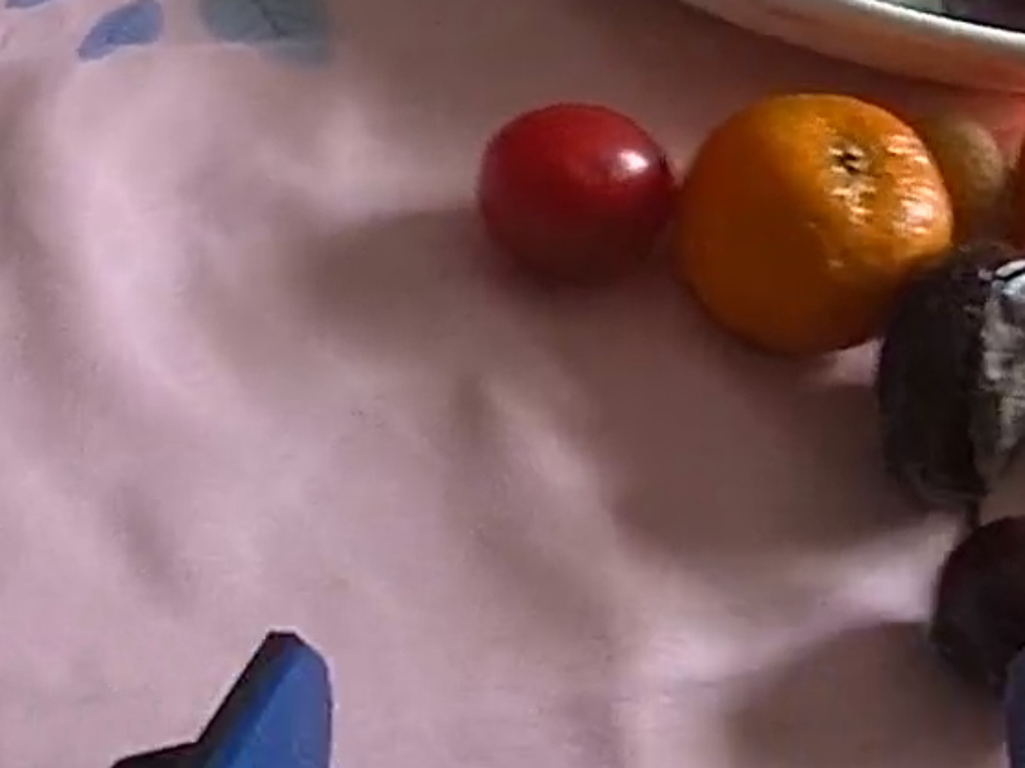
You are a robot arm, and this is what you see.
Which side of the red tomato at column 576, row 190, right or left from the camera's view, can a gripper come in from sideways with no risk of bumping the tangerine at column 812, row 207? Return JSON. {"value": "left"}
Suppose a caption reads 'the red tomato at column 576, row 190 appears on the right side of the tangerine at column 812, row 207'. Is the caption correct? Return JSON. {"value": "no"}
